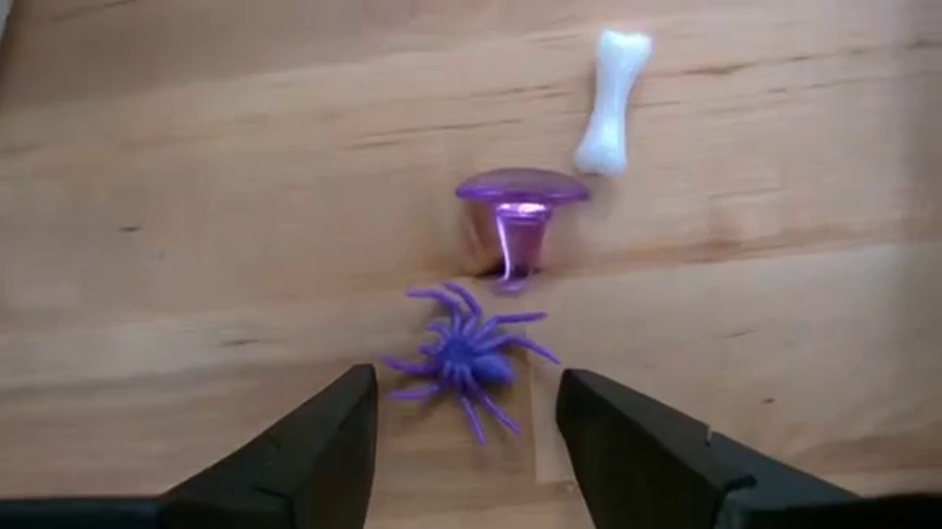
For the fingertips to be even with the smooth whitish bone seen at (613, 100), the arm must advance 0.005 m.
Getting the TCP in line with the glossy purple mushroom-like trinket seen at (516, 208) takes 0.006 m right and 0.036 m up.
To aim directly at the smooth whitish bone seen at (613, 100), the end effector must shift, in its own camera frame, up.
From the hand camera's perspective, the purple spider seen at (464, 356) is offset from the gripper centerline by 0.006 m up.
Compared with the jaws, the smooth whitish bone seen at (613, 100) is off to the right.
The arm's lateral step to align the jaws with the purple spider seen at (464, 356) is 0.003 m left.
